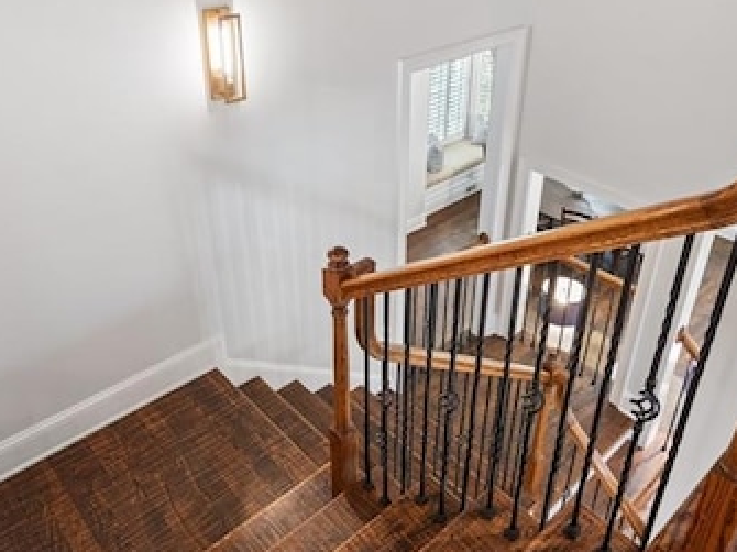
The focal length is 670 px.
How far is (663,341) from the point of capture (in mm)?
1331

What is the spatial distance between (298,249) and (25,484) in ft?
5.50

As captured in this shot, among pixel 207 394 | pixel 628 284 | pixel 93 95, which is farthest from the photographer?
pixel 207 394

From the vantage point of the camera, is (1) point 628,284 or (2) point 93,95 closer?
(1) point 628,284

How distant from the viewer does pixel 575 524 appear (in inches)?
70.0

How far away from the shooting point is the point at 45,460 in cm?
319

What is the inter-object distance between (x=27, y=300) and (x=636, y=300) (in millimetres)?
3920

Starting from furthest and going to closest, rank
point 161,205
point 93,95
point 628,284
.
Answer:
point 161,205, point 93,95, point 628,284

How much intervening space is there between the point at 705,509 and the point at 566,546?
0.41m

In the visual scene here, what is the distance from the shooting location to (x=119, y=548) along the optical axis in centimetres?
285

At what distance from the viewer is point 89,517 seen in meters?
2.97

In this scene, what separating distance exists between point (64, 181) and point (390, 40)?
69.9 inches

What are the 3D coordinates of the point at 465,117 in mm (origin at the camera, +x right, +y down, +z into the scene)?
(1082, -1783, 7334)

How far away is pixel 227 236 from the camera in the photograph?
3322 mm

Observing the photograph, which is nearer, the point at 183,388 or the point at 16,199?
the point at 16,199

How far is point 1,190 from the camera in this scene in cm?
250

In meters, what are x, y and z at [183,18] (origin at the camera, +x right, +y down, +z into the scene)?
(-0.74, -1.04, 2.62)

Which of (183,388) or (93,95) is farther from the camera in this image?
(183,388)

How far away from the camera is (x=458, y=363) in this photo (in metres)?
2.54

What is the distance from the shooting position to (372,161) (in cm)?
382

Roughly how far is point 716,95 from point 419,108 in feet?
9.53

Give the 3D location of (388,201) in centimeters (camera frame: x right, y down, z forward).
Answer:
(12, -47, 409)

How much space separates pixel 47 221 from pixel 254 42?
1.14 m
